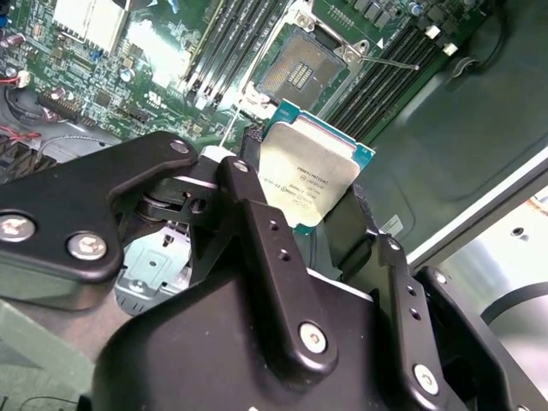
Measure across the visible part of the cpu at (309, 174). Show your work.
True size ≈ 4.1 cm
Endpoints: (260, 145), (342, 194)
Size in pixels = √((342 - 260)² + (194 - 145)²) = 96 px
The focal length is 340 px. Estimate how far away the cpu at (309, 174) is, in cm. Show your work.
Depth = focal length × true size / size in pixels = 340 × 4.1 / 96 = 14.5 cm
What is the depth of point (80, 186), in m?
0.074
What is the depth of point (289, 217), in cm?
15.3
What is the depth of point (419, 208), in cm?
22.3
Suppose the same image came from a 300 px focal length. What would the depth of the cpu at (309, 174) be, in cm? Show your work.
Depth = focal length × true size / size in pixels = 300 × 4.1 / 96 = 12.8 cm
